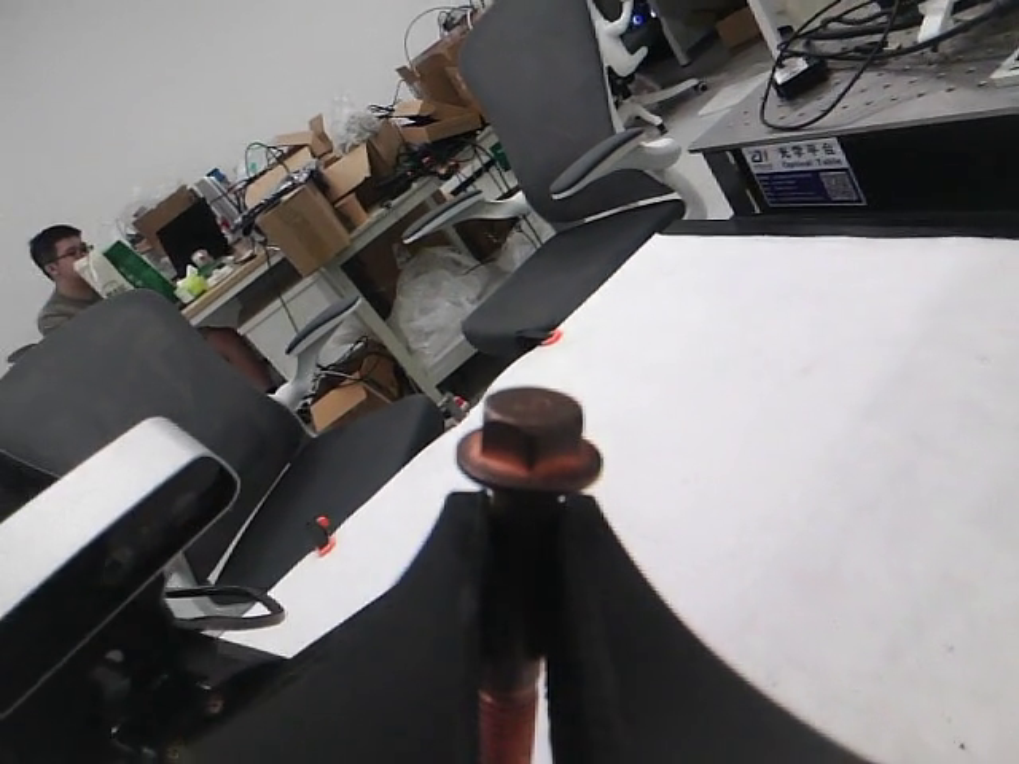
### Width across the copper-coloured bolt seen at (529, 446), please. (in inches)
0.6 inches

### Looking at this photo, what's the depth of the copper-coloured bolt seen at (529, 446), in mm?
97 millimetres

